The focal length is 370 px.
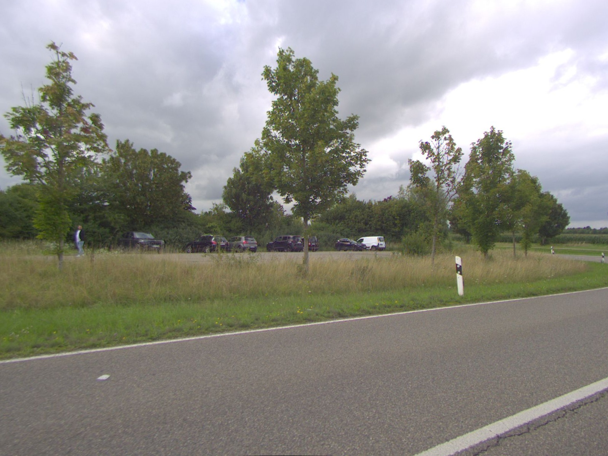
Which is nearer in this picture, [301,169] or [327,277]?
[327,277]

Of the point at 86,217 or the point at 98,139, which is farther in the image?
the point at 86,217

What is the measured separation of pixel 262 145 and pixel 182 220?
26.7 metres

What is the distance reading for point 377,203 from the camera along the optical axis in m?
57.2

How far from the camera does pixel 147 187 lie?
117 ft

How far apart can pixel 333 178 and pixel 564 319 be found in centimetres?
735

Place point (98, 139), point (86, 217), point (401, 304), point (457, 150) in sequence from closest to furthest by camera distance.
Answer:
point (401, 304)
point (98, 139)
point (457, 150)
point (86, 217)

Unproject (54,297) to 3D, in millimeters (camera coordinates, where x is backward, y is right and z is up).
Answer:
(-7157, -4904, -1317)

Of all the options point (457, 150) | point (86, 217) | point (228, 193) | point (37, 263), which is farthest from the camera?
point (228, 193)

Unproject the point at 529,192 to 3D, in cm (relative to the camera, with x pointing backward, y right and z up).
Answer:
(-2671, 1569, 235)

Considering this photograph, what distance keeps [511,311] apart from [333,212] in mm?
51039

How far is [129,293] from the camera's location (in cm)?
797

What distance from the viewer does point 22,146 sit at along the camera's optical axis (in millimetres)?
8907

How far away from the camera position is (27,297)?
695 centimetres

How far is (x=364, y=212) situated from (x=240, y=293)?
4966 centimetres

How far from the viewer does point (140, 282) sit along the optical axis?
29.6 ft

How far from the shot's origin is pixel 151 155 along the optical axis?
3498 centimetres

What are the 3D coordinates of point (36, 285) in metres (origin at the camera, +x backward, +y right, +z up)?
(-8.13, -5.99, -1.24)

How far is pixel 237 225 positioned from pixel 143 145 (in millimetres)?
13937

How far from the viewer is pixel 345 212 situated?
58618mm

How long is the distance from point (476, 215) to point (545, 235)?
6320 centimetres

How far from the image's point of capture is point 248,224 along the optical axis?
45.5m
